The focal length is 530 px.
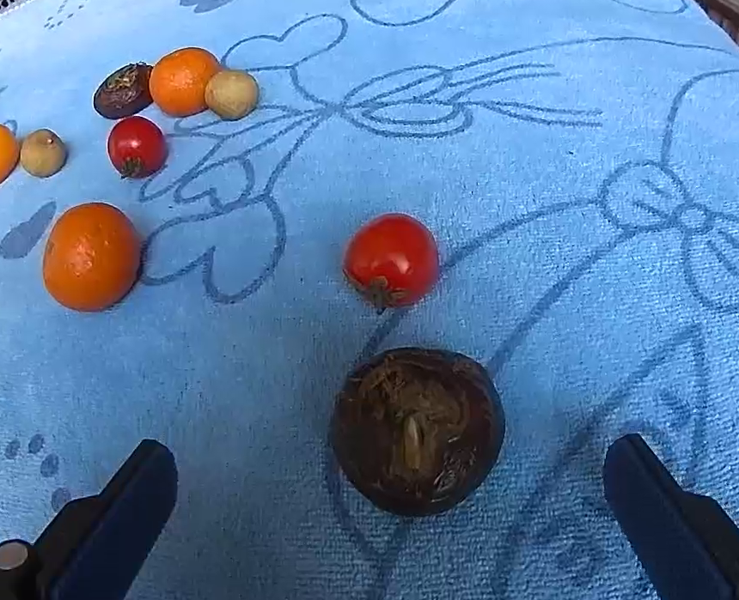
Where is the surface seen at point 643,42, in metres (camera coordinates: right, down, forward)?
(0.152, -0.144, 0.242)

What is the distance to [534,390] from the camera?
13.4cm

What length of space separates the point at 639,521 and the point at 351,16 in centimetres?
30.5

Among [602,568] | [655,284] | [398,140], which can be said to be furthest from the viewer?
[398,140]

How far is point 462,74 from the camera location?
0.778ft

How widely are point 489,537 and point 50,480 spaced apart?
128 millimetres

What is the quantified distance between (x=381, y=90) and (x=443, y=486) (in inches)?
7.45

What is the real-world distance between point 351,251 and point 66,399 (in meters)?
0.107

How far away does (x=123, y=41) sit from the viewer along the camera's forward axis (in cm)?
34.6

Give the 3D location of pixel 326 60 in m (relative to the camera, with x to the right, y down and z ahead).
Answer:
(-0.024, -0.128, 0.262)

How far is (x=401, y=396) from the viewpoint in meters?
0.114

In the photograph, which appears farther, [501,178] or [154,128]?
[154,128]

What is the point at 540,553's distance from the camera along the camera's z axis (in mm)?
107

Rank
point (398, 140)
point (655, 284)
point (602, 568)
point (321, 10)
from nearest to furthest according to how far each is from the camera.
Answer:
point (602, 568)
point (655, 284)
point (398, 140)
point (321, 10)

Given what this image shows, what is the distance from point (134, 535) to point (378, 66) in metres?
0.238

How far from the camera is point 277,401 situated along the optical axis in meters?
0.144

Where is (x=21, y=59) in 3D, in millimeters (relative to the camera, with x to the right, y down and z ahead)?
(-336, -227, 387)

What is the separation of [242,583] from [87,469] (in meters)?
0.061

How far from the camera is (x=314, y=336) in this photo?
0.512ft

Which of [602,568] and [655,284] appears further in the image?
[655,284]

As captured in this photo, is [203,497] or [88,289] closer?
[203,497]

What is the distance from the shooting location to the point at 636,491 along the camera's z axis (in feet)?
0.292

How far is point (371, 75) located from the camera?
0.808ft
